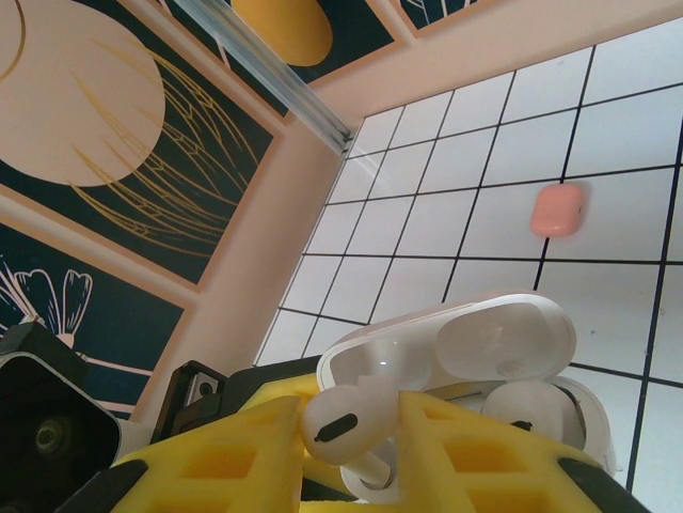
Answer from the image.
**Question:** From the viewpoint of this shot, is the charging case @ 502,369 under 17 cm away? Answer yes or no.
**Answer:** yes

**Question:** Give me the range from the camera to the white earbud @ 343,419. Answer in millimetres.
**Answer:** 82

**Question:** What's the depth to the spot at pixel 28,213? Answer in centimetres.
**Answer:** 53.8

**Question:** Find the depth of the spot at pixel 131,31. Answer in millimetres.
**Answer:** 618

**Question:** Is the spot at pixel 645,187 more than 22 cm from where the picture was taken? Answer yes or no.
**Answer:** yes

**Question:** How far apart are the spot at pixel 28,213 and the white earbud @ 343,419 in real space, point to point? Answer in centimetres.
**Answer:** 61.6

